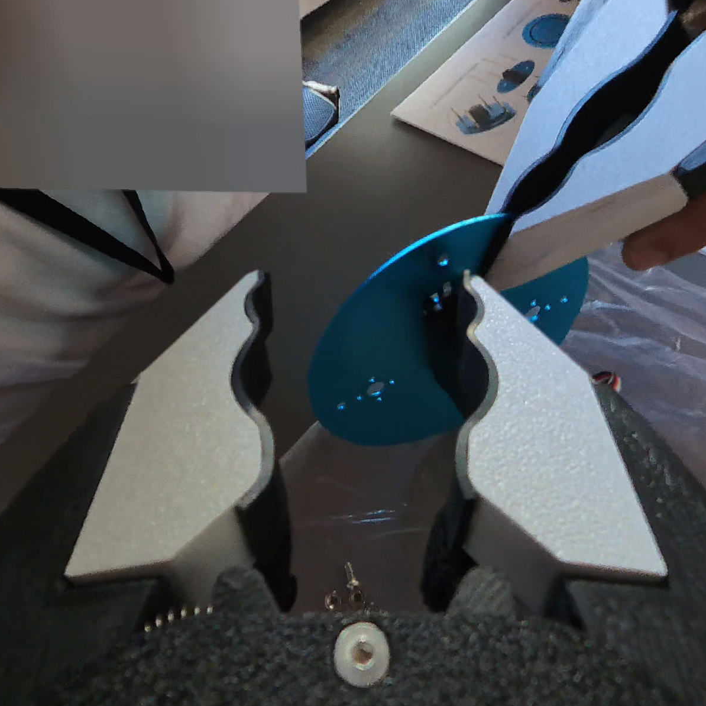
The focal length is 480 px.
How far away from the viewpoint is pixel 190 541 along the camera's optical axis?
6.7 centimetres

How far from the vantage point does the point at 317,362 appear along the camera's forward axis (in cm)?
16.6

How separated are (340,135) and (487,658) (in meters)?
0.350

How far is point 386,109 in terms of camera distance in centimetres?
34.4

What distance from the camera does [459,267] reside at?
6.00 inches

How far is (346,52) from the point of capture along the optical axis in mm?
1608

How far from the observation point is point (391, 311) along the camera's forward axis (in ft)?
0.517

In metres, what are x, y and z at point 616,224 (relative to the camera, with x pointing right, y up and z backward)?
(0.074, 0.036, -0.129)

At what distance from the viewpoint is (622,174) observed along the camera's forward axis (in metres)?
0.122

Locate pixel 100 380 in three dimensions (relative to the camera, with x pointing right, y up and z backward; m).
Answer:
(-0.150, -0.016, -0.293)

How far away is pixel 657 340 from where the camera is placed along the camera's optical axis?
0.752ft

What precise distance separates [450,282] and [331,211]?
0.584ft

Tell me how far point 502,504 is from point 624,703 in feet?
0.085

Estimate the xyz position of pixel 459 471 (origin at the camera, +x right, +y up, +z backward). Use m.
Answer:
(0.017, -0.018, -0.075)

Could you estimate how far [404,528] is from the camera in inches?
8.67
